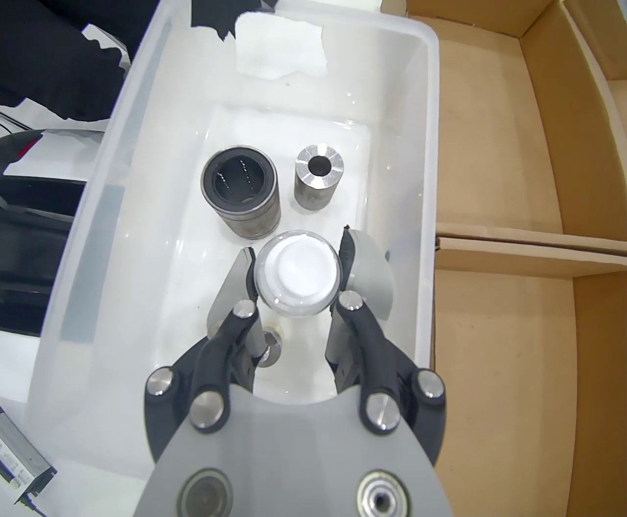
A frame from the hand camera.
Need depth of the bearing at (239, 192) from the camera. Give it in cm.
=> 19.3 cm
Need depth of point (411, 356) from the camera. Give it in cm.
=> 12.1 cm
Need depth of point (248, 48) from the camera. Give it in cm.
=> 18.0 cm
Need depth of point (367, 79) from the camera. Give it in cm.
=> 19.5 cm
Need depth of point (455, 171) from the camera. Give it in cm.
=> 24.0 cm
